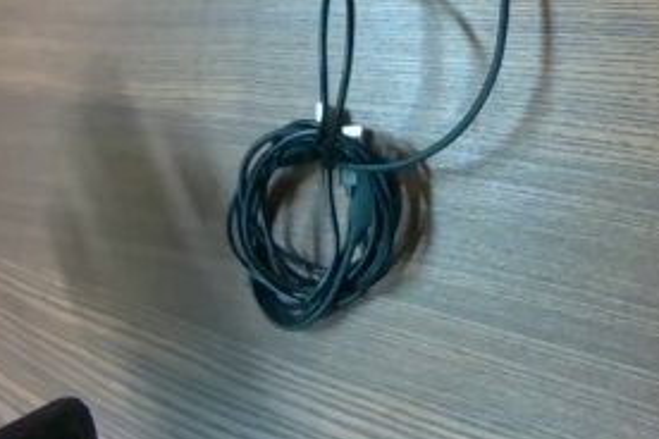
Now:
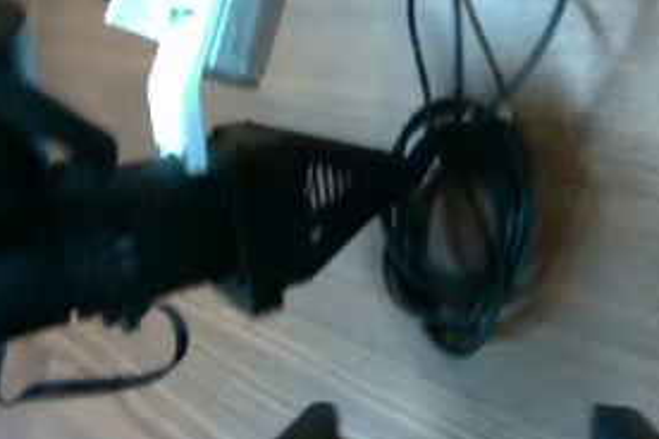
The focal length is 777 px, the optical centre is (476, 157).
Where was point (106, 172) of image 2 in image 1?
moved
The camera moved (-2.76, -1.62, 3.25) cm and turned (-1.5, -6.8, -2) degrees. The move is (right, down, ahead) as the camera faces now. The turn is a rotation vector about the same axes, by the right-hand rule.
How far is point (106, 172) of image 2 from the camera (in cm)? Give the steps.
In image 1: it moved, so can't triangulate
Depth by eye ~ 27.6 cm
